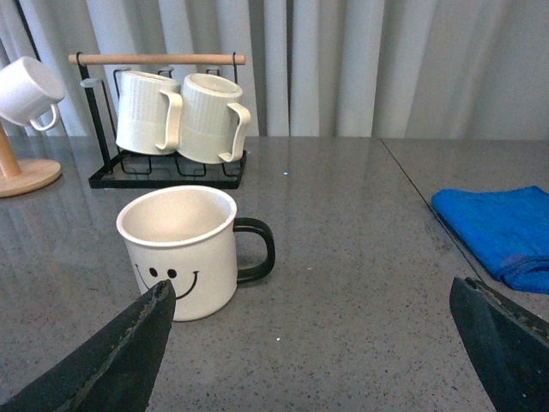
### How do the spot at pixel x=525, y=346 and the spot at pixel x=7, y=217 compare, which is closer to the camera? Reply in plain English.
The nearer one is the spot at pixel x=525, y=346.

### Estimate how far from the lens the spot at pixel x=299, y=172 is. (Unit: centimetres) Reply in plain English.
Its depth is about 56.2 cm.

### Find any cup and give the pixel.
x=182, y=251

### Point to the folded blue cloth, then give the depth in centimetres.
x=502, y=227, 37.9 cm

